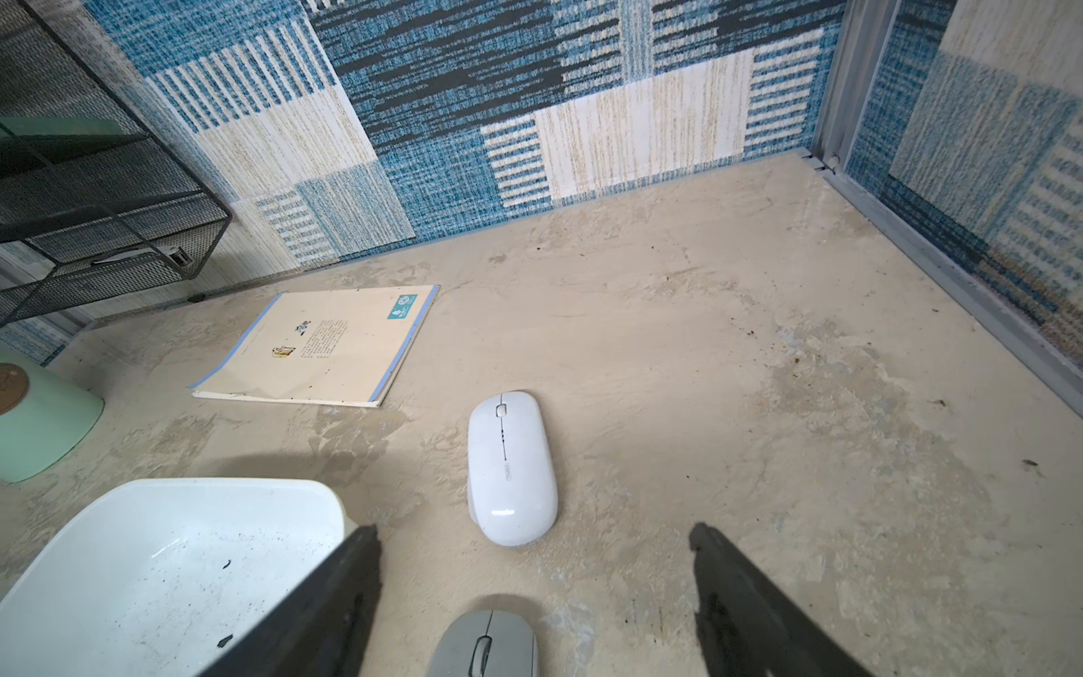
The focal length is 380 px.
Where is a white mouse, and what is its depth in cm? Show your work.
Position in the image: (509, 464)
Edge pixels: (497, 395), (520, 545)
Span in pixels = √((520 − 497)² + (545 − 395)²) = 152 px
Actual span ≈ 10.7 cm
Depth = focal length × actual span ÷ span in pixels = 380 × 10.7 ÷ 152 = 26.7 cm
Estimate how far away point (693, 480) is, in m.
0.259
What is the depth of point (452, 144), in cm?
50.1
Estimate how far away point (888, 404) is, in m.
0.259
